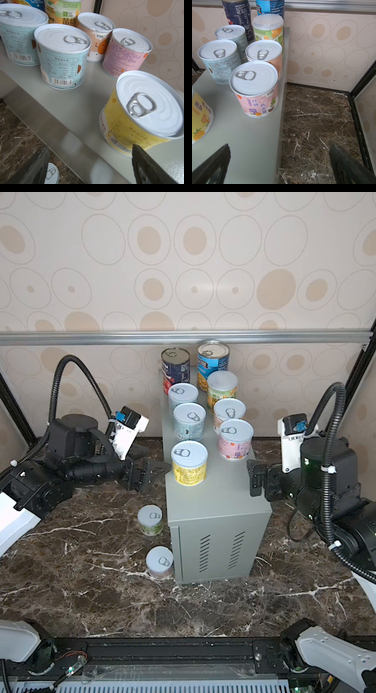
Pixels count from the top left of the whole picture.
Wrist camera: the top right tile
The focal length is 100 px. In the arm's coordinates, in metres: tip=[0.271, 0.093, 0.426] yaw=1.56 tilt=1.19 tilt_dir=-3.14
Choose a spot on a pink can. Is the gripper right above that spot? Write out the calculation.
Pink can: at (256, 89)
Where the gripper would land: (280, 164)
Gap right in the picture ≈ -0.034 m
Gap up in the picture ≈ 0.076 m
Picture right, in the arm's axes = (cos(yaw), sin(yaw)) = (cos(1.56), sin(1.56)) = (0.011, 1.000)
Picture up, in the arm's axes = (-sin(yaw), cos(yaw)) = (-1.000, 0.011)
Move = gap right · picture right + gap up · picture up = -0.034 · (0.011, 1.000) + 0.076 · (-1.000, 0.011) = (-0.076, -0.033) m
Target = tip + move = (0.271, 0.093) + (-0.076, -0.033) = (0.195, 0.060) m
Distance to move = √((-0.076)² + (-0.033)²) = 0.083 m
Lined up (within 0.02 m)? 0.083 ≥ 0.02, so no
